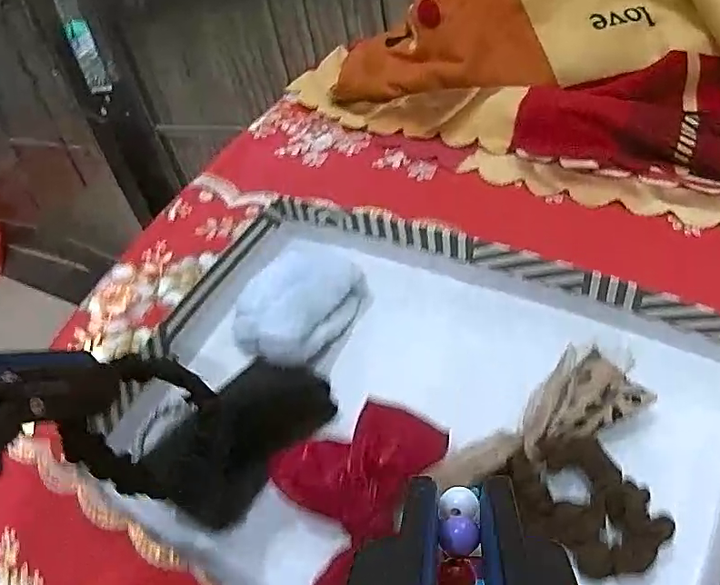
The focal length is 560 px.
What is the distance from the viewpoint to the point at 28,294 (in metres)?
1.91

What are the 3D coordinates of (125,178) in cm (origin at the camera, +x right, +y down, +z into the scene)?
(-56.7, -27.9, 124.4)

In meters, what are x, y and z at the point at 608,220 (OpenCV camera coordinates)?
(0.173, -0.054, 0.365)

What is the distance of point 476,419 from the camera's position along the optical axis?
0.28 metres

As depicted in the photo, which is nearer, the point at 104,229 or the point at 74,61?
the point at 74,61

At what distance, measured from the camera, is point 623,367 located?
0.28 metres

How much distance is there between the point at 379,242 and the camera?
36.5 cm

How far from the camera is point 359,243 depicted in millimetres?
376

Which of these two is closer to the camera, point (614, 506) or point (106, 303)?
point (614, 506)

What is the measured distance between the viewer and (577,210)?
37.6cm

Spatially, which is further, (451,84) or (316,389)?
(451,84)

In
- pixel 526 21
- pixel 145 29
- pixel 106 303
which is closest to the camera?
pixel 106 303

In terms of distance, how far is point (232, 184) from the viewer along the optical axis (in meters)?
0.48

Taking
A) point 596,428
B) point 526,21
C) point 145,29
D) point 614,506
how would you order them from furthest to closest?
point 145,29 → point 526,21 → point 596,428 → point 614,506

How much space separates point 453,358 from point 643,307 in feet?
0.36

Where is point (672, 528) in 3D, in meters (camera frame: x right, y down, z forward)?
(0.130, 0.098, 0.194)

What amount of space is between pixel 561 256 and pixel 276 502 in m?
0.23

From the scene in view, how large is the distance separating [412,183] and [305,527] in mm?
274

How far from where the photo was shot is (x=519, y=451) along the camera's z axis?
235mm

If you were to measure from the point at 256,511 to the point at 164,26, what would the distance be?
972 mm

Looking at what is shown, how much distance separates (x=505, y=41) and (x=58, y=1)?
97.8cm

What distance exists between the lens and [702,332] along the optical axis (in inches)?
10.30

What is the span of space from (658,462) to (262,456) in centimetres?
20.0
